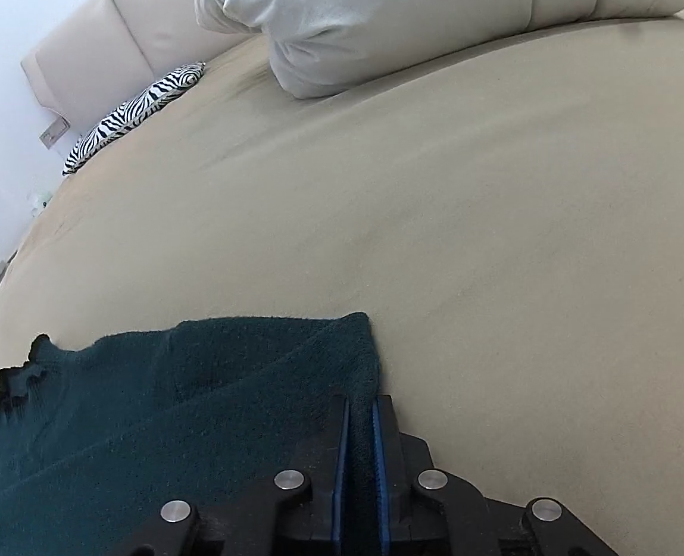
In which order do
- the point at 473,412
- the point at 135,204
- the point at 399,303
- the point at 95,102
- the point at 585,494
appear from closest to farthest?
the point at 585,494 < the point at 473,412 < the point at 399,303 < the point at 135,204 < the point at 95,102

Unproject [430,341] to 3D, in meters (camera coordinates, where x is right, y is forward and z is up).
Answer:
(0.029, 0.118, -0.021)

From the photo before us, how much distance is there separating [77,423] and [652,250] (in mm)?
276

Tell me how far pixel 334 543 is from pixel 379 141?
0.210m

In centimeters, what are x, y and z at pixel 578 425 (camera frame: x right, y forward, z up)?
(6.8, 8.3, -4.1)

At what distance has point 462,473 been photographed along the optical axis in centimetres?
8.8

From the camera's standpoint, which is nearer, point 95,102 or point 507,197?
point 507,197

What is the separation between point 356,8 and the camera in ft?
0.679

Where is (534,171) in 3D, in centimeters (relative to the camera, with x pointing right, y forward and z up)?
(9.1, 15.4, 5.4)

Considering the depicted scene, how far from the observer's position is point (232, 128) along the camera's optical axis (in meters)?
0.373

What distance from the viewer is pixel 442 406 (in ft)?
0.336

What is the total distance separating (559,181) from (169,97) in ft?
3.744

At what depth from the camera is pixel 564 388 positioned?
0.300 feet

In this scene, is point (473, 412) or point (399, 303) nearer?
point (473, 412)

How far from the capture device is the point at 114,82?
114.4 cm

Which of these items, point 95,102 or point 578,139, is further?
point 95,102

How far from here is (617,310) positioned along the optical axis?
99mm

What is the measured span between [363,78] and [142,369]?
0.273 metres

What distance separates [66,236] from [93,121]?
4.037 ft

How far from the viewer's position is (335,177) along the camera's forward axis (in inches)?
8.09

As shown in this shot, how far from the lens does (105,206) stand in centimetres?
39.8

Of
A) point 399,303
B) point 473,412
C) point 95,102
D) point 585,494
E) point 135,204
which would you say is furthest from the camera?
point 95,102
